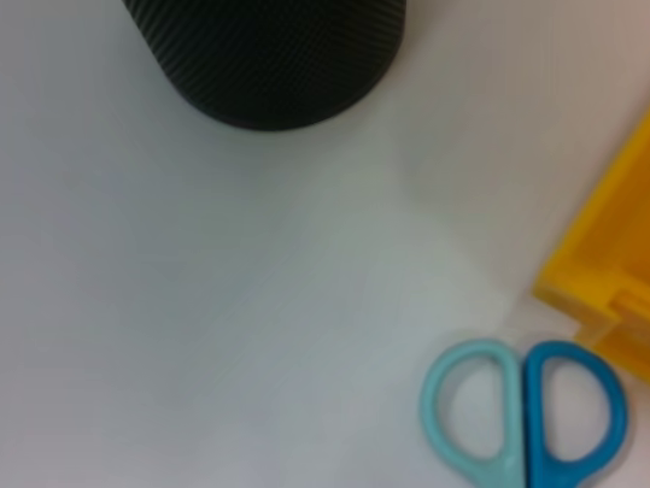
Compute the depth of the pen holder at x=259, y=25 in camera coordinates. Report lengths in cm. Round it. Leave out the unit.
17
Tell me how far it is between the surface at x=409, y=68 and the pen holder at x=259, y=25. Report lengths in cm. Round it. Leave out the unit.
6
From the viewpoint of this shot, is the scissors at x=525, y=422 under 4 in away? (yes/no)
No.
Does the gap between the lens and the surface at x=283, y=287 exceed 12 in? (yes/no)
No.
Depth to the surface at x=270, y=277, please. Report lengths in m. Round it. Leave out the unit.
0.20
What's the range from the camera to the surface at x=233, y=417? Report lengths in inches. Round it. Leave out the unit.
8
